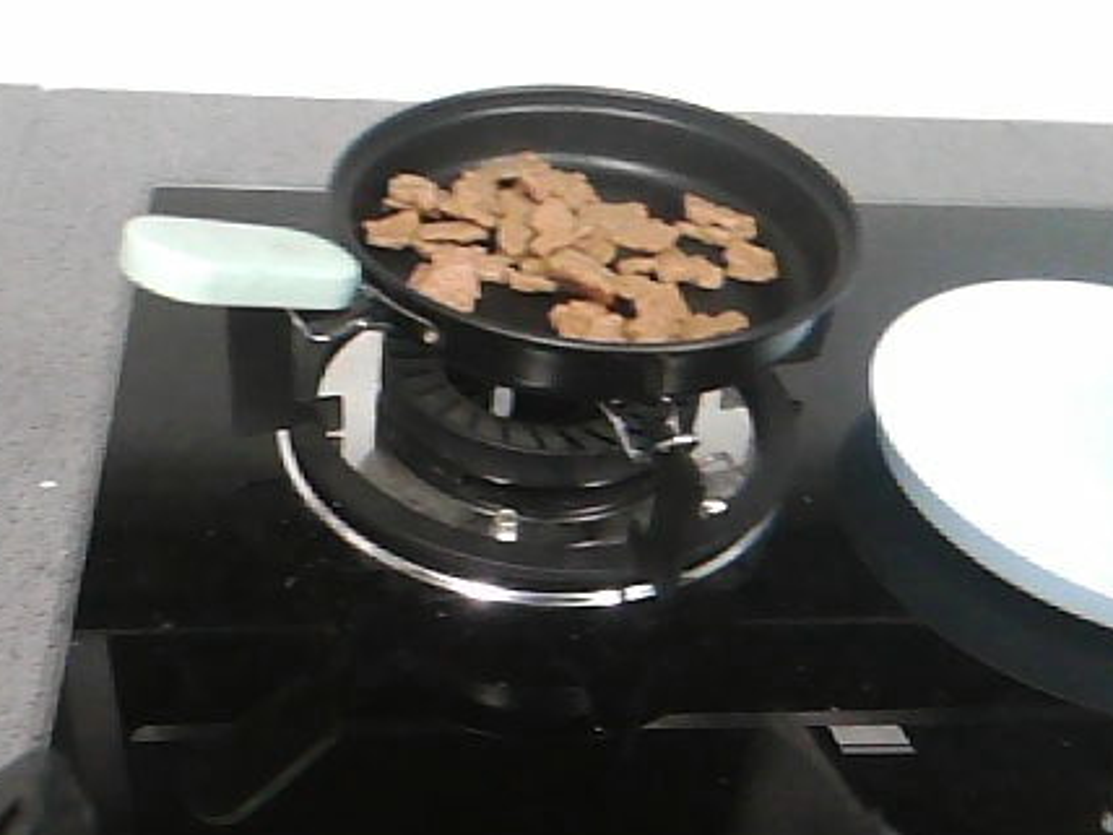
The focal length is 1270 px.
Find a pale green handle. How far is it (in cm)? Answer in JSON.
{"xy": [183, 258], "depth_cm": 30.0}
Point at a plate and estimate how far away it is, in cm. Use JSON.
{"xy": [1077, 427], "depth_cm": 47.1}
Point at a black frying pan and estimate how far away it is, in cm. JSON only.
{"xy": [651, 149], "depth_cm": 45.4}
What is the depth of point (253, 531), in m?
0.408
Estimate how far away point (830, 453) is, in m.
0.457
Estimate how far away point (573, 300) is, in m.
0.393
